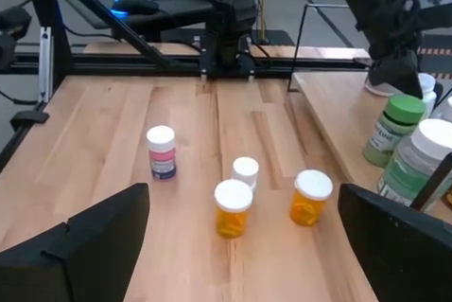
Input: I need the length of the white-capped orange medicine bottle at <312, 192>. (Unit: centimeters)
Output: Approximately 7.7 cm
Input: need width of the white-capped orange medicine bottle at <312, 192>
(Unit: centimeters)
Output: Approximately 4.0 cm
